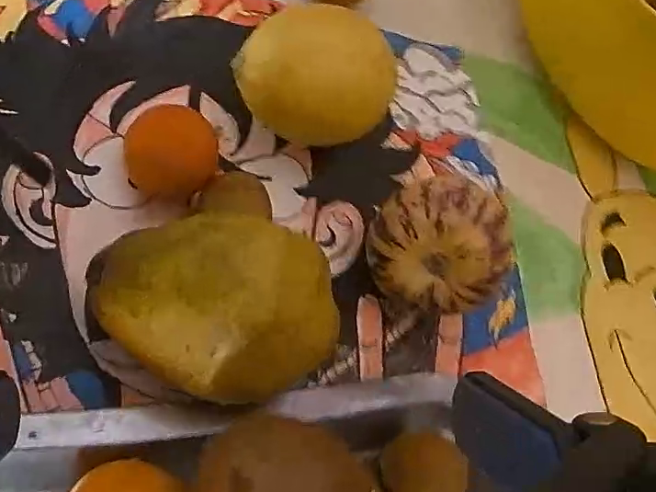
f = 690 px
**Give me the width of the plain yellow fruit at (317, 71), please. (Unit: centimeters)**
5.6 cm.

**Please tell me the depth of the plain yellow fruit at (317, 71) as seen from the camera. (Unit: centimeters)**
23.9 cm.

